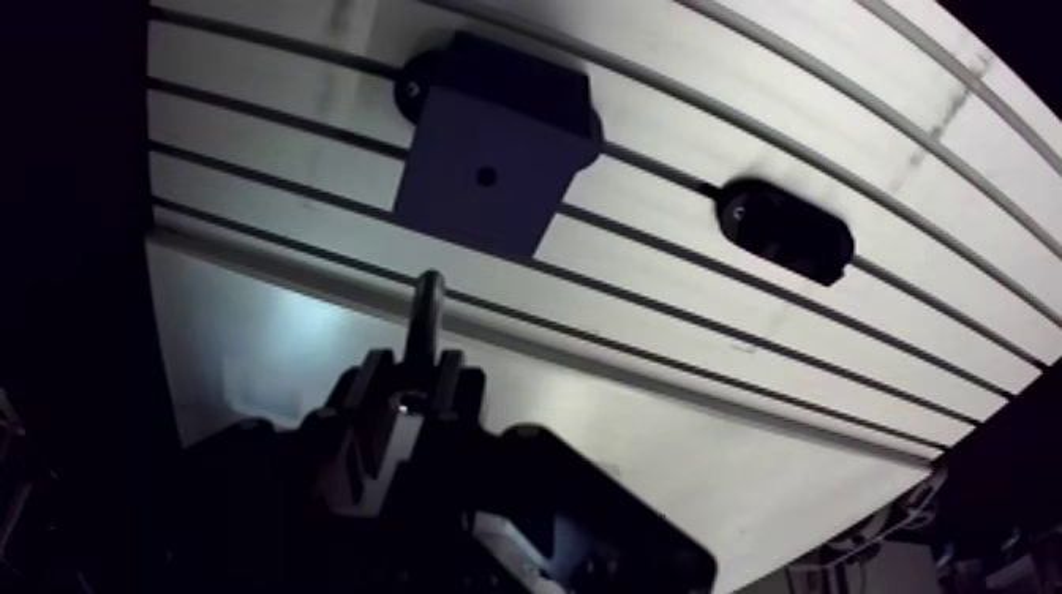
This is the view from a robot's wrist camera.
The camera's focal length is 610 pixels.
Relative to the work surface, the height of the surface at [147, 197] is 0 cm.
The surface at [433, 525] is 26 cm above the work surface.
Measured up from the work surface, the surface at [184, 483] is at 26 cm.
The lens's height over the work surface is 31 cm.
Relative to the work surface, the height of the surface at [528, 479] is 24 cm.
